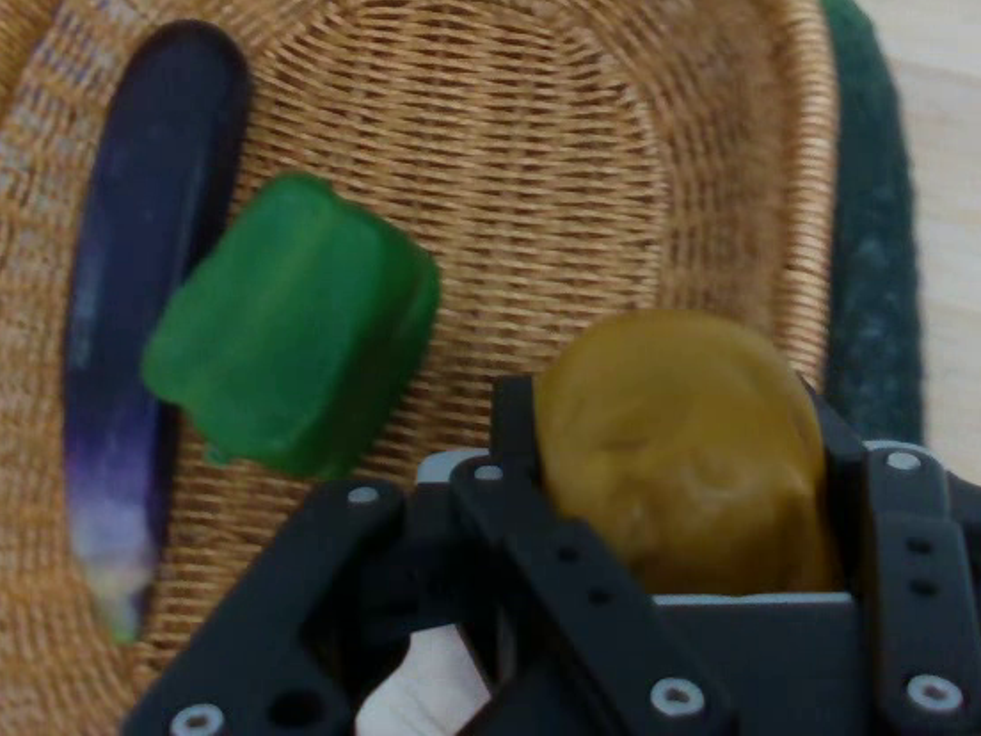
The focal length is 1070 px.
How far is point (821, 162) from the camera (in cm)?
26.0
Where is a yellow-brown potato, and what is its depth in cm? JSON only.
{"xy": [681, 441], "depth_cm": 14.7}
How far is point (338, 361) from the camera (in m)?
0.271
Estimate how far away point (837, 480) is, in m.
0.152
